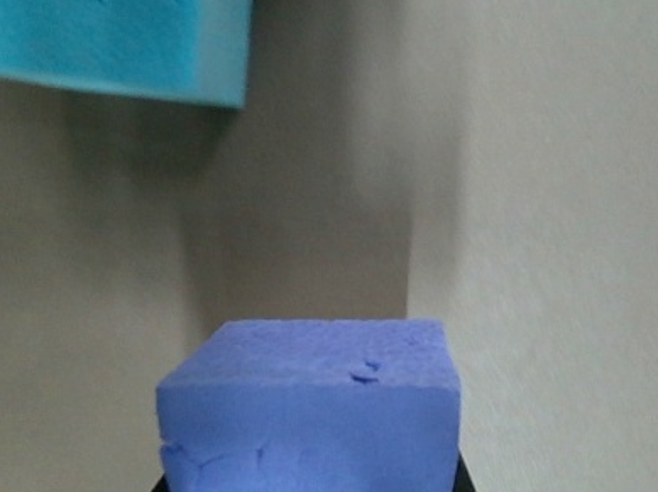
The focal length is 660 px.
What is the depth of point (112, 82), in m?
0.144
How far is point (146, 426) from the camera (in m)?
0.217
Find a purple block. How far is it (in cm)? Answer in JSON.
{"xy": [310, 433], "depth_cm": 11.9}
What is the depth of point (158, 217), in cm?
20.8
